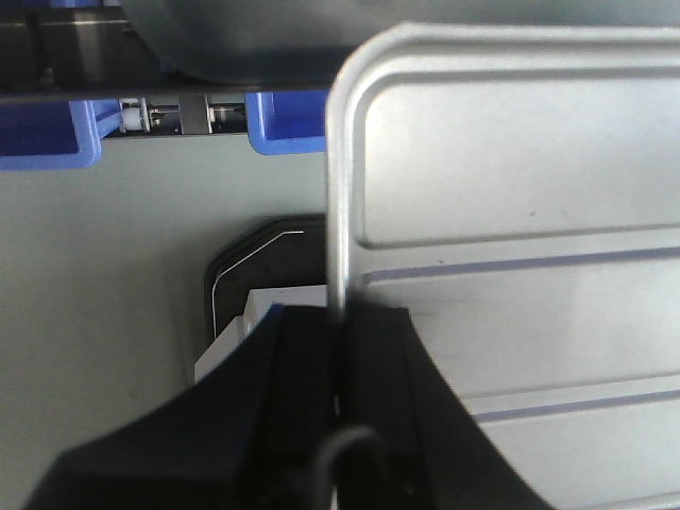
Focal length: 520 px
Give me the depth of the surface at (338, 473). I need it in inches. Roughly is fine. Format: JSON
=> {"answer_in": 3}
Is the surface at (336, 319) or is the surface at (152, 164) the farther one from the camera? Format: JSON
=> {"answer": "surface at (152, 164)"}
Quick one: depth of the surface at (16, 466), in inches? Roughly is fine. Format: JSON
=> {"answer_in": 43}
